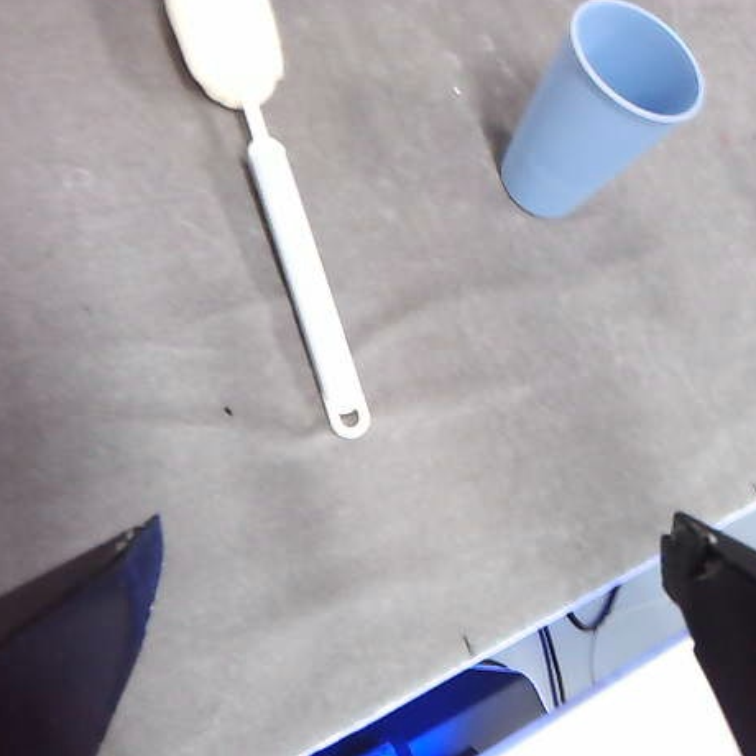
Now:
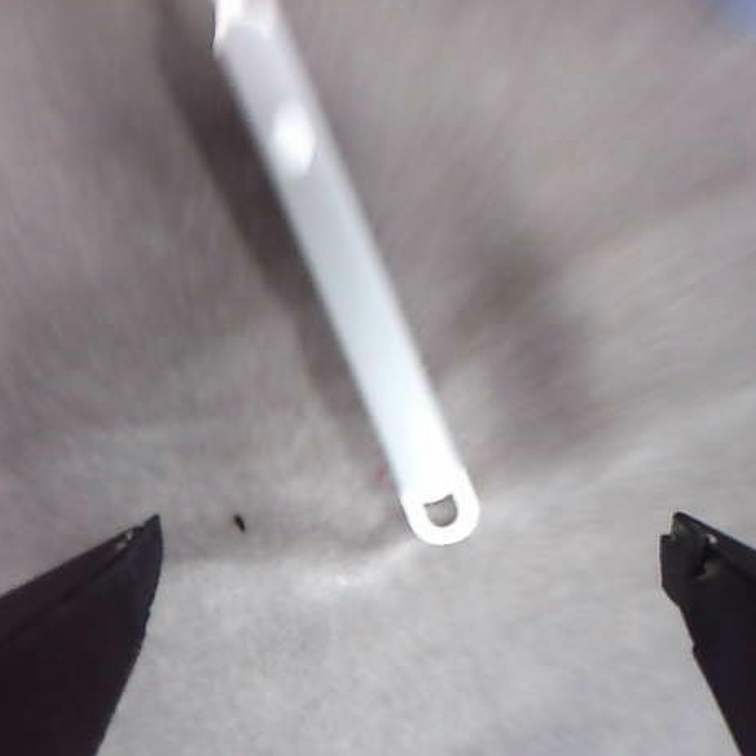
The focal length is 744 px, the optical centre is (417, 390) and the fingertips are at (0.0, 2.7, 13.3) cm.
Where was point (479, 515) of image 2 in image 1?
[370, 425]
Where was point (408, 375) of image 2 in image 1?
[337, 340]
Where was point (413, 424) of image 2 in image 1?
[338, 369]
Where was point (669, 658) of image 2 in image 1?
[474, 524]
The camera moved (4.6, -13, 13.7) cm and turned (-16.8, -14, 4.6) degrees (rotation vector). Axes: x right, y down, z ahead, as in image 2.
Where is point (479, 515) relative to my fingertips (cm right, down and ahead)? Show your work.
In image 1: (370, 425)
Lens distortion: small
With the camera's turn undone = (370, 425) rotated by (16.8, 14, -4.6) degrees = (550, 197)
Shift in y = 197 - 515 = -318 px
Pixels from centre = 197 - 390 = -193 px
Depth = (focal length * move down - pixels from centre * move ahead) / shift = (744 * (-13) - (-193) * 13.7) / (-318) = (-9672 - (-2644.1)) / (-318) = -7027.9 / (-318) = 22.1 cm
Right of the camera = (x - centre x) * depth / focal length = (479 - 417) * 22.1 / 744 = 1.8 cm
Down from the camera = (y - centre y) * depth / focal length = (515 - 390) * 22.1 / 744 = 3.7 cm
Offset = (right, down, depth) - fingertips = (1.8, 3.7, 22.1) - (0.0, 2.7, 13.3) = (1.8, 1.0, 8.8) cm
Between the fingers? no
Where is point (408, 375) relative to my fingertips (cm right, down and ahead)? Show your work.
In image 1: (337, 340)
Lens distortion: small
With the camera's turn undone = (337, 340) rotated by (16.8, 14, -4.6) degrees = (508, 108)
Shift in y = 108 - 375 = -267 px
Pixels from centre = 108 - 390 = -282 px
Depth = (focal length * move down - pixels from centre * move ahead) / shift = (744 * (-13) - (-282) * 13.7) / (-267) = (-9672 - (-3863.4)) / (-267) = -5808.6 / (-267) = 21.8 cm
Right of the camera = (x - centre x) * depth / focal length = (408 - 417) * 21.8 / 744 = -0.3 cm
Down from the camera = (y - centre y) * depth / focal length = (375 - 390) * 21.8 / 744 = -0.4 cm
Offset = (right, down, depth) - fingertips = (-0.3, -0.4, 21.8) - (0.0, 2.7, 13.3) = (-0.3, -3.1, 8.5) cm
Between the fingers? no
